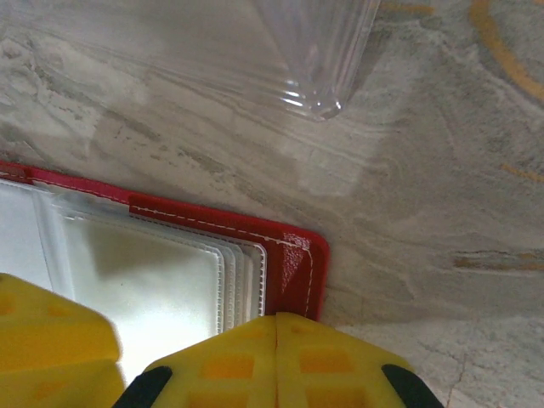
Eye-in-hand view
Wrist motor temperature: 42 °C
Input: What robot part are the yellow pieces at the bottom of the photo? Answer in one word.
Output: Gripper
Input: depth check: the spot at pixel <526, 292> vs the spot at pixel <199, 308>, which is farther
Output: the spot at pixel <199, 308>
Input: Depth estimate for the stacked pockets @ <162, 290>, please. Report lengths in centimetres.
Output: roughly 9.9 cm
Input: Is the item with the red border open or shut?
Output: It is open, with its clear sleeves showing.
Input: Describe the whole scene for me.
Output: An open red wallet-like holder with clear plastic sleeves lies on a grey-brown surface with a streaky pattern. Part of a clear plastic object is at the top, and yellow gripper fingers reach in from the bottom edge.
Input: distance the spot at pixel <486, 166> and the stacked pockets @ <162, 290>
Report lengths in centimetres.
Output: roughly 8.9 cm
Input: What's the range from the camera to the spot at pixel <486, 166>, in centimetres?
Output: roughly 6.4 cm
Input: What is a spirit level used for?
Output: A spirit level is used to check whether a surface is perfectly horizontal or vertical.
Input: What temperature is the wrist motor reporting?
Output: The wrist motor is reporting 42 °C.
